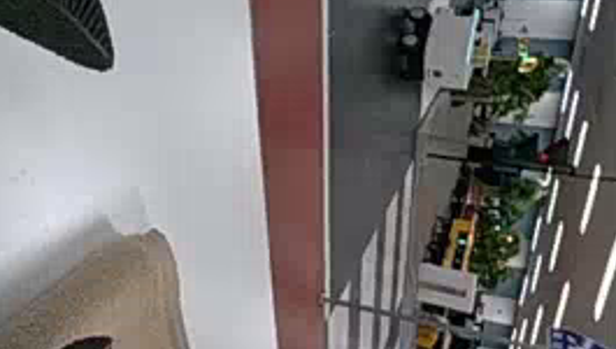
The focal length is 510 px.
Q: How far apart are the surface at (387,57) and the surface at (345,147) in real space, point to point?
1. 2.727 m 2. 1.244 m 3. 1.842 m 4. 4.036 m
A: 2. 1.244 m
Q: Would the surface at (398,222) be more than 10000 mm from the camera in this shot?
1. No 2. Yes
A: 1. No
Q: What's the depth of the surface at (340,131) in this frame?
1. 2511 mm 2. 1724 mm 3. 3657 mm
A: 3. 3657 mm
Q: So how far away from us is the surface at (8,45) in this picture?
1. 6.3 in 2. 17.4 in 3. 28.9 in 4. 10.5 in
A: 4. 10.5 in
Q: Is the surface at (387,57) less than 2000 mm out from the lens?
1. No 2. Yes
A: 1. No
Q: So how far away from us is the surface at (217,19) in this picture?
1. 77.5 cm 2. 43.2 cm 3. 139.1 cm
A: 2. 43.2 cm
